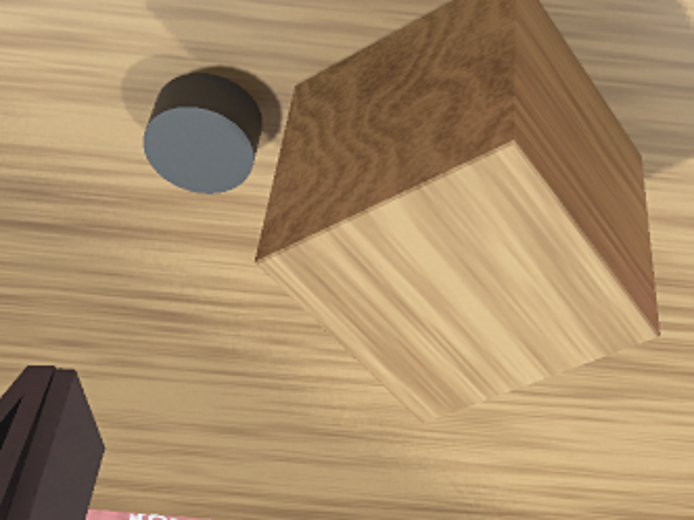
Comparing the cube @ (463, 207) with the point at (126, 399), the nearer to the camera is the cube @ (463, 207).
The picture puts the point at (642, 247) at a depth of 223 mm.
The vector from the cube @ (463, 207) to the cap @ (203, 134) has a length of 71 mm.
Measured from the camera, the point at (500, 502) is 344 mm away.
